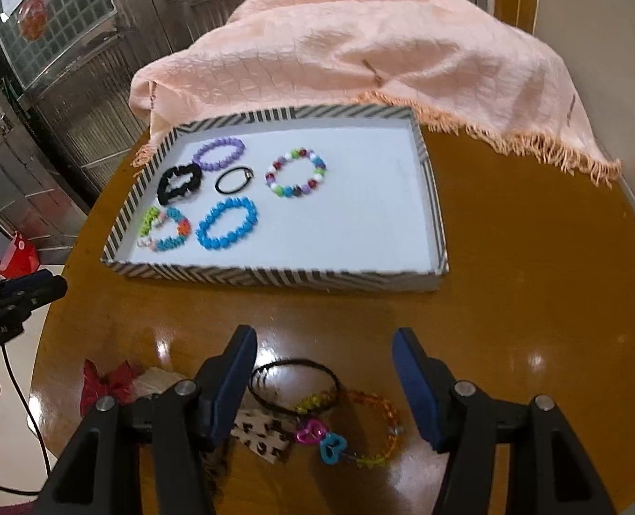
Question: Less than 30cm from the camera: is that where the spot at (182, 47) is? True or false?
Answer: False.

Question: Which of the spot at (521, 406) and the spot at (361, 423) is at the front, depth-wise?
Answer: The spot at (521, 406).

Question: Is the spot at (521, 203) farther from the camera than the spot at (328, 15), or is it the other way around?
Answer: The spot at (328, 15).

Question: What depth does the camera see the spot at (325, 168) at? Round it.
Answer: About 30cm.

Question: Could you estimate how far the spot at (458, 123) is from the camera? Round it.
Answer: About 32cm.

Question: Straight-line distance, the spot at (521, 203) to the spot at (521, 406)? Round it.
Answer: About 26cm.

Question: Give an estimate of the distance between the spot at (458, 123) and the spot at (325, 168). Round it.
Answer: About 20cm.

